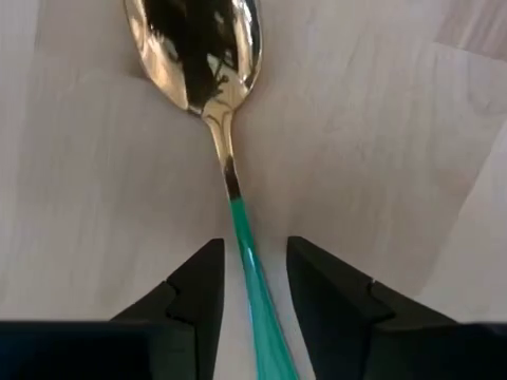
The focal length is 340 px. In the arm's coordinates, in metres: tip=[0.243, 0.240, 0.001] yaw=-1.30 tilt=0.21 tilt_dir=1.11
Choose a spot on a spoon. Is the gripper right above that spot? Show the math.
Spoon: at (198, 53)
Where the gripper would land: (254, 248)
Gap right in the image ≈ -0.016 m
Gap up in the image ≈ 0.058 m
Image right, in the arm's axes = (cos(yaw), sin(yaw)) = (cos(-1.30), sin(-1.30)) = (0.267, -0.964)
Image up, in the arm's axes = (-sin(yaw), cos(yaw)) = (0.964, 0.267)
Move = gap right · image right + gap up · image up = -0.016 · (0.267, -0.964) + 0.058 · (0.964, 0.267) = (0.052, 0.031) m
Target = tip + move = (0.243, 0.240) + (0.052, 0.031) = (0.295, 0.271) m
Distance to move = √(0.052² + 0.031²) = 0.061 m
Lined up (within 0.02 m)? 0.061 ≥ 0.02, so no
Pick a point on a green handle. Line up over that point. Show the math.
Green handle: at (241, 228)
Where the gripper would land: (254, 248)
Gap right in the image ≈ -0.003 m
Gap up in the image ≈ 0.006 m
Image right, in the arm's axes = (cos(yaw), sin(yaw)) = (cos(-1.30), sin(-1.30)) = (0.267, -0.964)
Image up, in the arm's axes = (-sin(yaw), cos(yaw)) = (0.964, 0.267)
Move = gap right · image right + gap up · image up = -0.003 · (0.267, -0.964) + 0.006 · (0.964, 0.267) = (0.005, 0.004) m
Target = tip + move = (0.243, 0.240) + (0.005, 0.004) = (0.248, 0.244) m
Distance to move = √(0.005² + 0.004²) = 0.006 m
Lined up already (within 0.02 m)? 0.006 < 0.02, so yes
